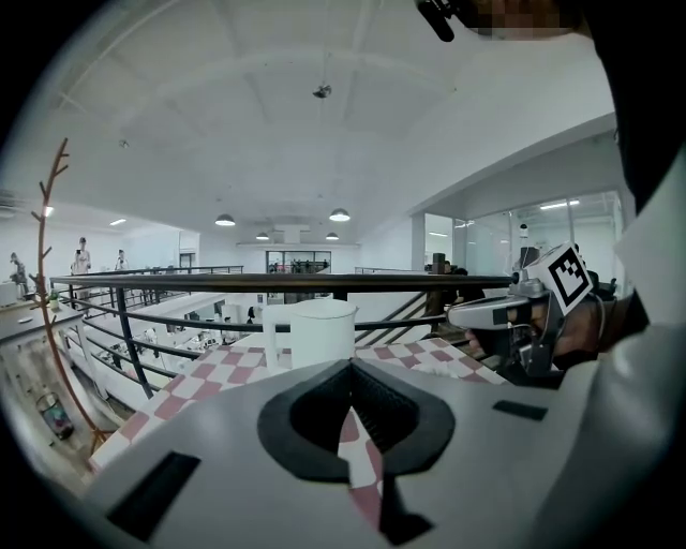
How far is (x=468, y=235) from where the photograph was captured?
355.3 cm

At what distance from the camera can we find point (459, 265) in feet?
11.995

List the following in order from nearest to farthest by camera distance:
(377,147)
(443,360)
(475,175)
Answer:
(443,360) < (475,175) < (377,147)

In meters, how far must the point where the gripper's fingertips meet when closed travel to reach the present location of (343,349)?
0.209

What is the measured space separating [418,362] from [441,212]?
3.943m

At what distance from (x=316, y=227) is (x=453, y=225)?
5.021 m

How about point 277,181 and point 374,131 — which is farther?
point 277,181

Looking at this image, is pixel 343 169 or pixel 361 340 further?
pixel 343 169

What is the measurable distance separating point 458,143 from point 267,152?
367.4 cm

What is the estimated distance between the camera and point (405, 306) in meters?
2.374

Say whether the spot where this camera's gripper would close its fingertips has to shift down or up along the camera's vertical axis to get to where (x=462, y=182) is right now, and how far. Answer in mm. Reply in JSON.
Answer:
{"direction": "up", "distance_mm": 1244}

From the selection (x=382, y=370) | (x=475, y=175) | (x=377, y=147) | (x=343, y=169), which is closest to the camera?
(x=382, y=370)

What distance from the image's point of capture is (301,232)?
6.551 metres

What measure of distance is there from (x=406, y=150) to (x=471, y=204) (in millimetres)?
1735

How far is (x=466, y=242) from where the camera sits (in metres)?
3.640

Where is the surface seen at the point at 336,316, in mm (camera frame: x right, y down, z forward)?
(-17, 73, 286)

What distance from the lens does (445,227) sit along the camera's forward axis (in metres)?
3.779

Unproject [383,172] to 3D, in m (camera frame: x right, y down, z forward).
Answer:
(1.007, -2.785, 3.799)

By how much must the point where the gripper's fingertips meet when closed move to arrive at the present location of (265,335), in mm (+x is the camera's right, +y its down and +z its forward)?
(-173, 67, 193)

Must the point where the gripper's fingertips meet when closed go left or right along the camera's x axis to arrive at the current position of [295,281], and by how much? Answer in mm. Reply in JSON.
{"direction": "left", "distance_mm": 210}

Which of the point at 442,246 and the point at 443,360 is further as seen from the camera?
the point at 442,246

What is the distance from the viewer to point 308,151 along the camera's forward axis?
3052 mm

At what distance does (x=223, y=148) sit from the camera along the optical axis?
95.92 inches

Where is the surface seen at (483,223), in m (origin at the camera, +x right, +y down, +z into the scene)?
(3.307, -1.270, 3.055)

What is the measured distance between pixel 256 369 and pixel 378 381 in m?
0.532

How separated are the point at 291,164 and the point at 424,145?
3.075 meters

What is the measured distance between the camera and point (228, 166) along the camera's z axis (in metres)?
3.055
